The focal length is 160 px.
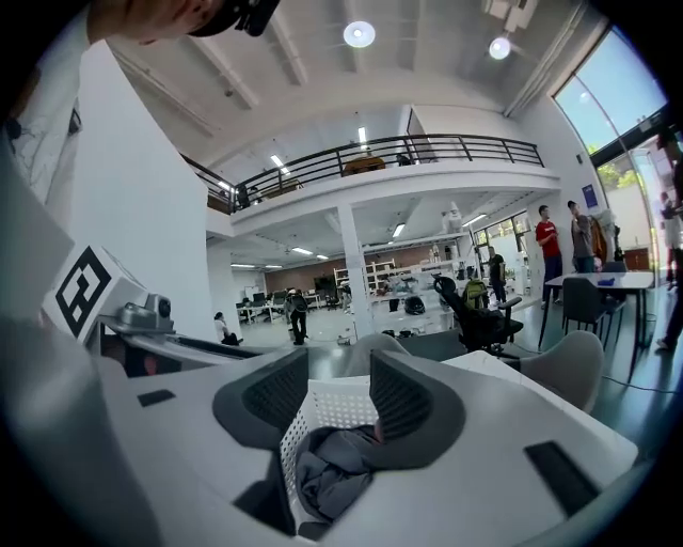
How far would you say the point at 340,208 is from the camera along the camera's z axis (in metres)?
2.659

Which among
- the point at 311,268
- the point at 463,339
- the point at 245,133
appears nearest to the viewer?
the point at 463,339

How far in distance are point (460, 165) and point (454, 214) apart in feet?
3.086

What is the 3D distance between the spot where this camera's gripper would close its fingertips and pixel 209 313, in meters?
1.313

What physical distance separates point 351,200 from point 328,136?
3.637 m

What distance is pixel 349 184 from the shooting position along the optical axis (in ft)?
8.371

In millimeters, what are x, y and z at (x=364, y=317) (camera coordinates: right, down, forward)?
(389, 749, 2546)

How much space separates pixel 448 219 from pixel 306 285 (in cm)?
577.9

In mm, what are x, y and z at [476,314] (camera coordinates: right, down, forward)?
(1287, 406, 1236)

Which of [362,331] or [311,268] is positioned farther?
[311,268]

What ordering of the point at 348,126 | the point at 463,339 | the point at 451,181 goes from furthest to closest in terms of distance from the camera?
the point at 348,126 → the point at 451,181 → the point at 463,339

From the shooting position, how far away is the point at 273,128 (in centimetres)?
328.4

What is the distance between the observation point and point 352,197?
2621 millimetres

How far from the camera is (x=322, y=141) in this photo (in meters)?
4.535

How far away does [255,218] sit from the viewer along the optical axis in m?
3.021

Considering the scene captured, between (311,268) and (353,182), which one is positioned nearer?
(353,182)

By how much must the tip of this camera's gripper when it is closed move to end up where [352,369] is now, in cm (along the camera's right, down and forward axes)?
(7.6, 49.7, 72.3)

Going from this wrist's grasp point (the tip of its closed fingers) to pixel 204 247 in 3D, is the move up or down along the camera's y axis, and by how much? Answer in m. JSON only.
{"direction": "up", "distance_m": 0.236}

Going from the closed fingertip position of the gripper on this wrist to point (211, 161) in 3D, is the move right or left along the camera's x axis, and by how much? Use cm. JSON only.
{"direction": "left", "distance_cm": 397.0}

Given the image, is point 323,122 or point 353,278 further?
point 323,122

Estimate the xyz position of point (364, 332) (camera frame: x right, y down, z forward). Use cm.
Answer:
(39.4, 100.5, 254.2)

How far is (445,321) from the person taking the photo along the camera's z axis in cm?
258.3

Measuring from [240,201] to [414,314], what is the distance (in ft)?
14.532

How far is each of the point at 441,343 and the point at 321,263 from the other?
5.331 metres

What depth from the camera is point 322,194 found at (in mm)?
2719

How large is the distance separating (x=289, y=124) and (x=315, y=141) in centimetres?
141.6

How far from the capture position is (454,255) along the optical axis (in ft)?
7.837
